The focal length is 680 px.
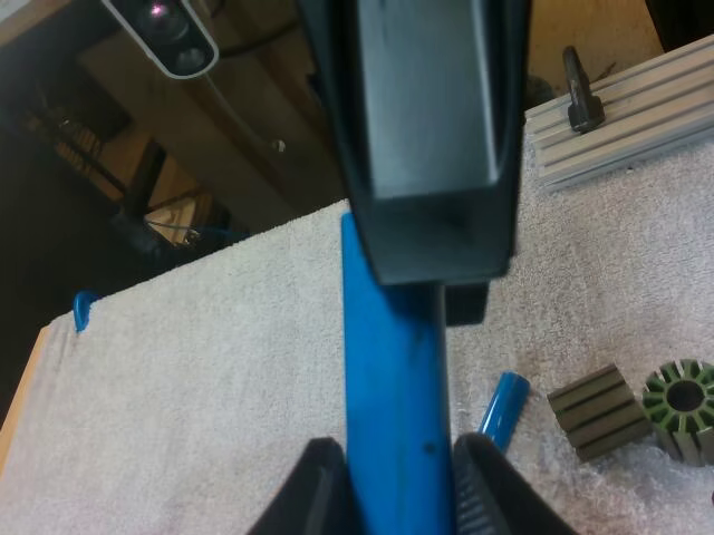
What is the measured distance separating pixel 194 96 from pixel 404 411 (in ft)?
4.904

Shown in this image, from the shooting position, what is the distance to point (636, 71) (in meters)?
0.507

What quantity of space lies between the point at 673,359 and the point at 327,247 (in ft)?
1.012

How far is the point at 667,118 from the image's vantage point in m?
0.465

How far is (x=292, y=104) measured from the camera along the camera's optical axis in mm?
1460

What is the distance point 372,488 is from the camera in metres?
0.094

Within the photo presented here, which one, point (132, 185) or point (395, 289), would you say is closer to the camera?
point (395, 289)

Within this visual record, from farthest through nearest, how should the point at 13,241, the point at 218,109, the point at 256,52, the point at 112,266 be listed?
the point at 218,109
the point at 256,52
the point at 112,266
the point at 13,241

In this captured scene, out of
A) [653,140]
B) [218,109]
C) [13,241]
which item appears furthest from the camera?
[218,109]

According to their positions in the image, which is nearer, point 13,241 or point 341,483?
point 341,483

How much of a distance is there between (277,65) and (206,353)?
3.064 ft

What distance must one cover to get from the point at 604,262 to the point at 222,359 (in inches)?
12.69

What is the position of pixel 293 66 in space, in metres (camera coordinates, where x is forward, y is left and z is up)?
(1.378, 0.156, 0.432)

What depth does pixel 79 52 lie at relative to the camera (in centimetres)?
140.6

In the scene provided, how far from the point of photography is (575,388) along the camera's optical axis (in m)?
0.363

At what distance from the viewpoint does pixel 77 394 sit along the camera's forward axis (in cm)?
66.7

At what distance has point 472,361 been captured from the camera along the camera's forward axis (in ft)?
1.476

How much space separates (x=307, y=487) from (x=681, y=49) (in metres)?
0.513

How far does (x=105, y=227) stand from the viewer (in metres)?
1.088

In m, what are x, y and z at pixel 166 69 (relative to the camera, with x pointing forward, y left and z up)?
(0.220, 0.066, 0.068)

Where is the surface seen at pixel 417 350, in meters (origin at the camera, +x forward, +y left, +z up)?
(0.096, -0.007, -0.010)

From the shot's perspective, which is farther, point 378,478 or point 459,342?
point 459,342

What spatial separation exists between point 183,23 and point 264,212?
1.570 metres
